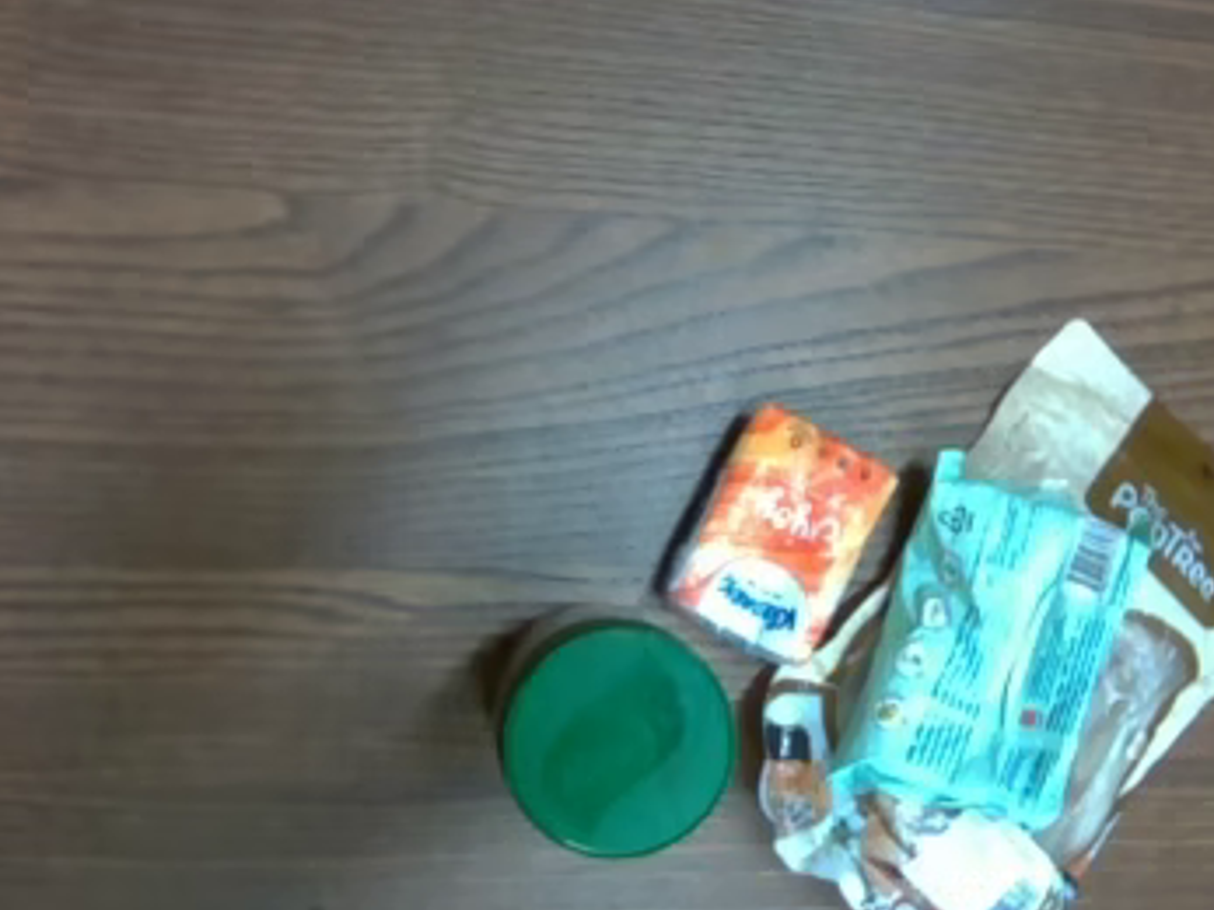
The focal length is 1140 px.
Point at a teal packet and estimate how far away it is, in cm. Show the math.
Pixel: (1016, 575)
Opposite edges: (940, 805), (1045, 493)
Size in pixels = sqrt((1045 - 940)^2 + (805 - 493)^2) = 329 px
Real size ≈ 11.1 cm
Depth = focal length * real size / size in pixels = 1140 * 11.1 / 329 = 38.5 cm
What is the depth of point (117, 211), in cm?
35.8
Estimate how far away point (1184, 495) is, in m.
0.417
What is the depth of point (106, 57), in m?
0.354
